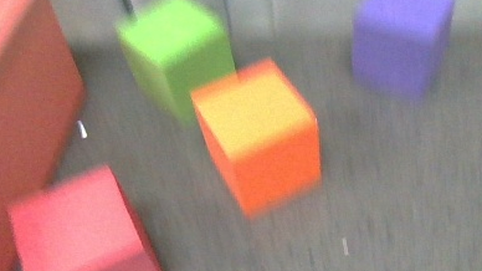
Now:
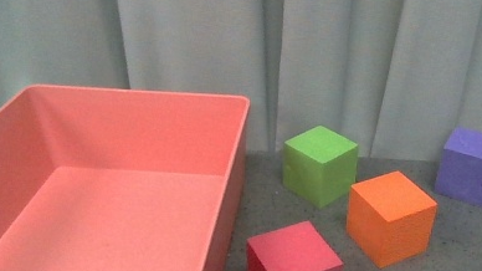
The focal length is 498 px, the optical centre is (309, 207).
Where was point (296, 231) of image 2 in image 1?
[84, 192]
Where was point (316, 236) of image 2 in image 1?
[114, 198]
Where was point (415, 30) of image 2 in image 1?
out of view
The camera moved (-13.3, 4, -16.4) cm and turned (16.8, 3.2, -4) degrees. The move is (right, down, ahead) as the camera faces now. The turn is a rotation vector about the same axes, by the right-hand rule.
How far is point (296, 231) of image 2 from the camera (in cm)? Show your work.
In image 1: (84, 192)
Lens distortion: small
Without the rotation = (84, 192) rotated by (-16.8, -3.2, 4) degrees = (38, 325)
Disparity in x = 38 − 296 = -258 px
Pixels from centre = 38 − 309 = -271 px
Depth = (focal length × move right − pixels from centre × move ahead) / disparity = (498 × (-13.3) − (-271) × (-16.4)) / (-258) = (-6623.4 − 4444.4) / (-258) = -11067.8 / (-258) = 42.9 cm
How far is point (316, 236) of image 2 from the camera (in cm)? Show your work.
In image 1: (114, 198)
Lens distortion: small
Without the rotation = (114, 198) rotated by (-16.8, -3.2, 4) degrees = (69, 333)
Disparity in x = 69 − 316 = -247 px
Pixels from centre = 69 − 309 = -240 px
Depth = (focal length × move right − pixels from centre × move ahead) / disparity = (498 × (-13.3) − (-240) × (-16.4)) / (-247) = (-6623.4 − 3936) / (-247) = -10559.4 / (-247) = 42.8 cm
